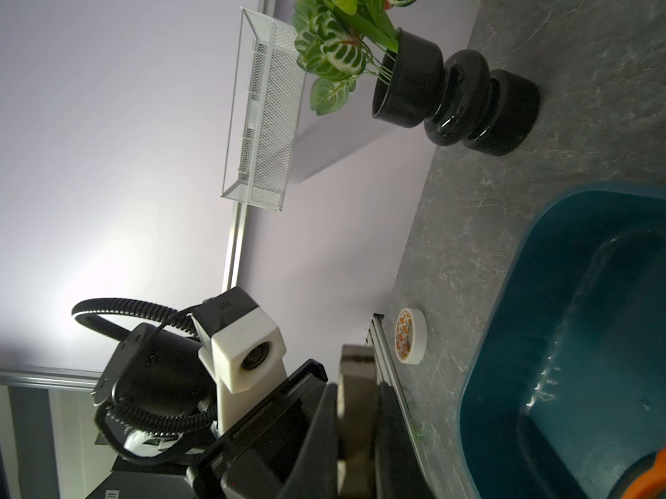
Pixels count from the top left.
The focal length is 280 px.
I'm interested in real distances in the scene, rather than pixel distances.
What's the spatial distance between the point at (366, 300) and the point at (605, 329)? 560 millimeters
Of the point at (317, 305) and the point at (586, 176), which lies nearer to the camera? the point at (586, 176)
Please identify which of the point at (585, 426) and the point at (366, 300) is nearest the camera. the point at (585, 426)
